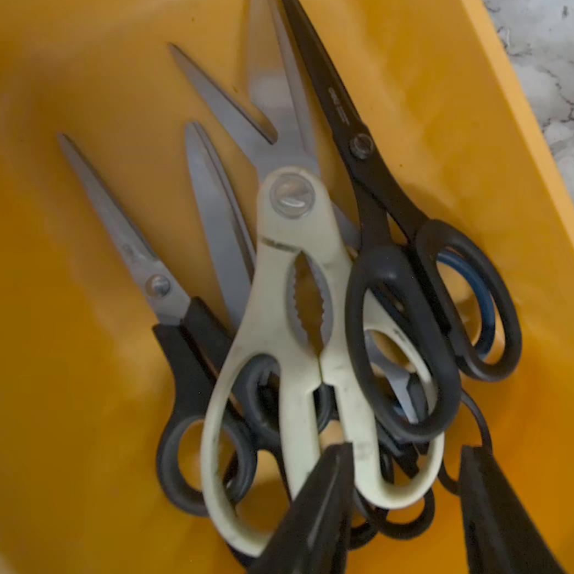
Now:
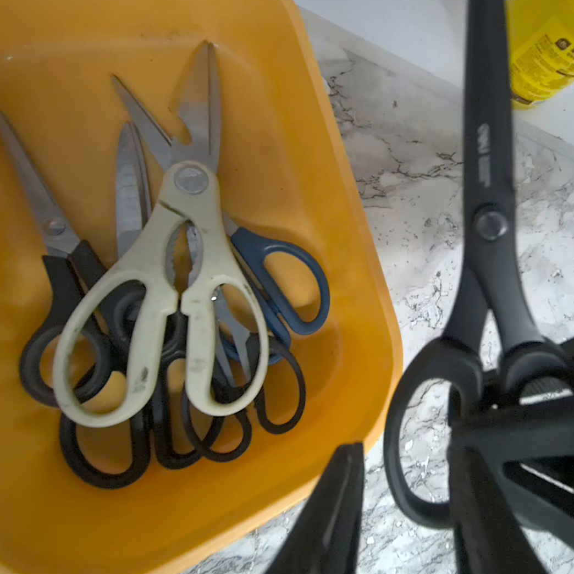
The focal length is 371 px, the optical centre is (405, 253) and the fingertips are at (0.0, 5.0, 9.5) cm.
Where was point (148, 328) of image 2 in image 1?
[296, 418]
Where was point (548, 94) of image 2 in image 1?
out of view
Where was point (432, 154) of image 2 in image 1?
out of view
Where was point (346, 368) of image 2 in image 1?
[529, 393]
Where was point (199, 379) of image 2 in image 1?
[367, 468]
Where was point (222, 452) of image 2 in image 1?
[402, 524]
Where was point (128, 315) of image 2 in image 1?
[261, 387]
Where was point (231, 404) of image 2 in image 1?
[411, 490]
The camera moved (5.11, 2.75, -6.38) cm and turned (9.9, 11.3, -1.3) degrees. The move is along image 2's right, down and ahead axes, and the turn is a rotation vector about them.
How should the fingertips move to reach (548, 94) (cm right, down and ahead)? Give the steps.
In image 1: out of view, so can't triangulate
Estimated depth ≈ 27.3 cm
Right of the camera ≈ 10.5 cm
Down from the camera ≈ -11.0 cm
Offset = (right, down, depth) − fingertips = (10.5, -11.0, 27.3) − (0.0, 5.0, 9.5) = (10.5, -16.0, 17.8) cm
Between the fingers? no
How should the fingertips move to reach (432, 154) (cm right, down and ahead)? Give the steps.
In image 1: out of view, so can't triangulate
Estimated depth ≈ 28.4 cm
Right of the camera ≈ 2.1 cm
Down from the camera ≈ -7.1 cm
Offset = (right, down, depth) − fingertips = (2.1, -7.1, 28.4) − (0.0, 5.0, 9.5) = (2.1, -12.1, 18.9) cm
Between the fingers? no
